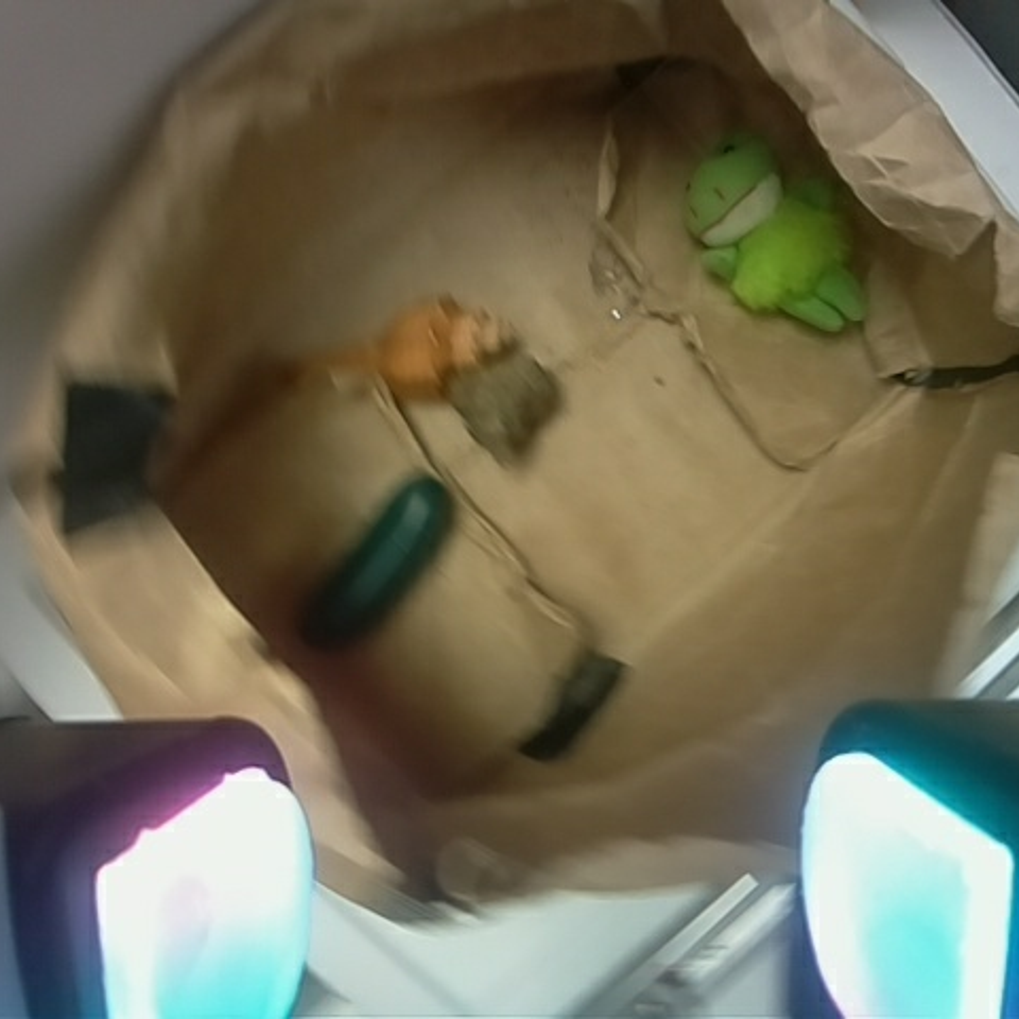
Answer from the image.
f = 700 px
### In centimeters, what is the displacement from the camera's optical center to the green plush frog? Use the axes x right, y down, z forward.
(8.3, -9.4, 23.5)

